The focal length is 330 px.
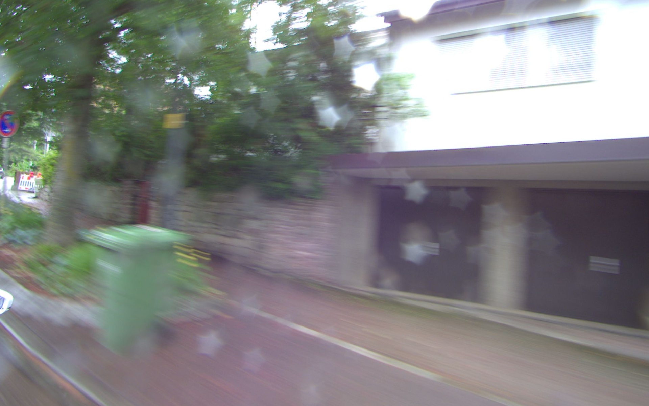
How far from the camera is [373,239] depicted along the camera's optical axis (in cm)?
789

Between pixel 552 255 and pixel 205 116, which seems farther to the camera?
pixel 205 116

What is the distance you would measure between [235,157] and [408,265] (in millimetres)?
4636

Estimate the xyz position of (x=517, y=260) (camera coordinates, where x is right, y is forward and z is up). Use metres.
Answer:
(3.79, 6.61, -0.92)

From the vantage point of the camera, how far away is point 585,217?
20.1 feet

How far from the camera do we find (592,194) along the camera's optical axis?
612 cm

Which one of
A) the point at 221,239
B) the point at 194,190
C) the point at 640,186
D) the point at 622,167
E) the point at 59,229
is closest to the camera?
the point at 622,167

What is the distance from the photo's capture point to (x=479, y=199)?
6905 mm

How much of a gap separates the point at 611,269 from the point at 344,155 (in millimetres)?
5804

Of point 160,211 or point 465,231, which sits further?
point 160,211

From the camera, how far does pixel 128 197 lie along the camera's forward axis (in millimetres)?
10936

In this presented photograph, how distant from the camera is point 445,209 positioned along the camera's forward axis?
23.6ft

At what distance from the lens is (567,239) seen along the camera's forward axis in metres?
6.24

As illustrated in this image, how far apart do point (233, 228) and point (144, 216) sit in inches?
184

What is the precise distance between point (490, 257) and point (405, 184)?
229 centimetres

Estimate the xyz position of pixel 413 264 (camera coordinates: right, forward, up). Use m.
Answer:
(1.93, 7.39, -1.11)

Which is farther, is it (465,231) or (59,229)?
(465,231)

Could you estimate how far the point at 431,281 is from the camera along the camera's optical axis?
718cm

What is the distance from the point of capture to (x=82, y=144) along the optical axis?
18.5ft

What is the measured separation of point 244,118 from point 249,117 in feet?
5.08

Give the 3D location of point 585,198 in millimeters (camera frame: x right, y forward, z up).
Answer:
(4779, 6143, 251)

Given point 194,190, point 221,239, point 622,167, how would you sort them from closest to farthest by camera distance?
point 622,167 → point 221,239 → point 194,190

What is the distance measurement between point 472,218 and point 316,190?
3.34 m
